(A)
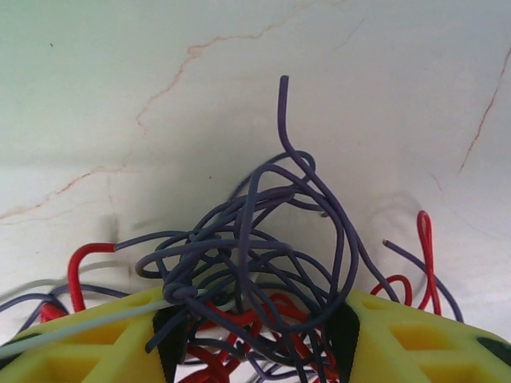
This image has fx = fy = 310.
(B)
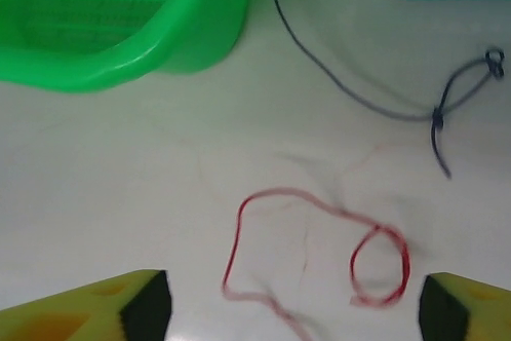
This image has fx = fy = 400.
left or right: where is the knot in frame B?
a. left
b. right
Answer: b
